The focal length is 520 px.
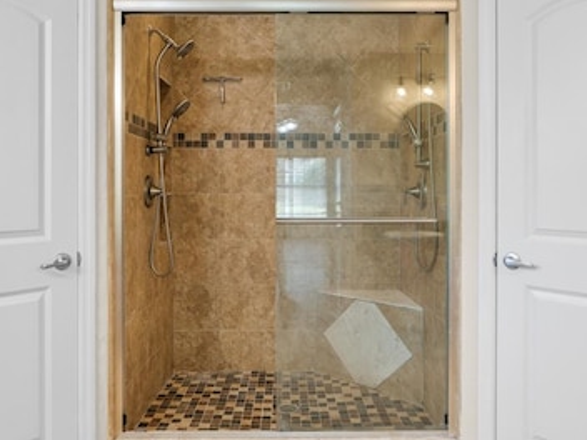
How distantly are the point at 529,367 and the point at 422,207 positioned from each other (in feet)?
2.42

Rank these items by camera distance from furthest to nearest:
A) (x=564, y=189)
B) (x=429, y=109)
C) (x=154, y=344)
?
(x=154, y=344)
(x=429, y=109)
(x=564, y=189)

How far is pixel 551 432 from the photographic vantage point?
76.5 inches

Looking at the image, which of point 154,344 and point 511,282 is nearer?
point 511,282

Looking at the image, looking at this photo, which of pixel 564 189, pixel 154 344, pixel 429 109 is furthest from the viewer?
pixel 154 344

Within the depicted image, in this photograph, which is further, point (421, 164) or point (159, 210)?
point (159, 210)

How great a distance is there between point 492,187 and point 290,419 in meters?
1.27

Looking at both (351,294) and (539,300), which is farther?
(351,294)

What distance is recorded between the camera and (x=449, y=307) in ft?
7.36

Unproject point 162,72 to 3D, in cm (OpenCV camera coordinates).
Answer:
(-72, -82, 286)

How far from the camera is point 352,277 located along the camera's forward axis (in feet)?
7.57

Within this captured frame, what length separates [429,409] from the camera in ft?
7.51

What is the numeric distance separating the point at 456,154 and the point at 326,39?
0.73 meters

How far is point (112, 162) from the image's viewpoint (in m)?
2.16

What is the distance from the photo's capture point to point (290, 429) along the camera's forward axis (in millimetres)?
2251

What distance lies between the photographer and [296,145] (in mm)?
2262

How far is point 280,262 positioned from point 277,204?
26cm

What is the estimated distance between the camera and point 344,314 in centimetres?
232

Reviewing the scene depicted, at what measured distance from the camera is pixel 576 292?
185cm

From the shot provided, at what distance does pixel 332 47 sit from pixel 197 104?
121 cm

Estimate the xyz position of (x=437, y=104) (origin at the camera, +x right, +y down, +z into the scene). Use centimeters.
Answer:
(61, -49, 220)

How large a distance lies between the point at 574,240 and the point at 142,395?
201 centimetres

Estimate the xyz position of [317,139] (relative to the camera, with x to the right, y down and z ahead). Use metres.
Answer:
(0.10, -0.35, 2.23)
